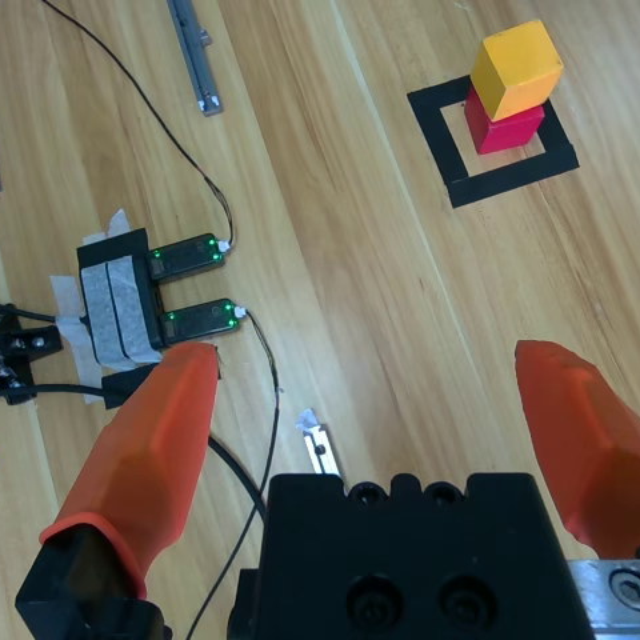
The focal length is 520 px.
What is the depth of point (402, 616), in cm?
6.3
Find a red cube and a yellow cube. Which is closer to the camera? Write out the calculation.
Red cube: pixel (504, 134), depth ~ 37.1 cm
Yellow cube: pixel (516, 72), depth ~ 32.2 cm
Depths: 32.2 < 37.1
Closer to the camera: yellow cube
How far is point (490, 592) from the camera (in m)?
0.066
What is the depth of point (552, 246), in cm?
38.6
